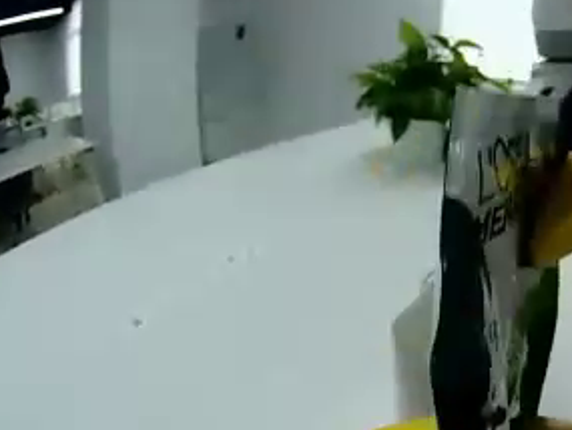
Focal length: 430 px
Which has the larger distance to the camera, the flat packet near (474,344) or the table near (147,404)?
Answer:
the table
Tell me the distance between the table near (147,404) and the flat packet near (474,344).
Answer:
42.8 cm
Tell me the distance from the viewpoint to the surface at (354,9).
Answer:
247.6 cm
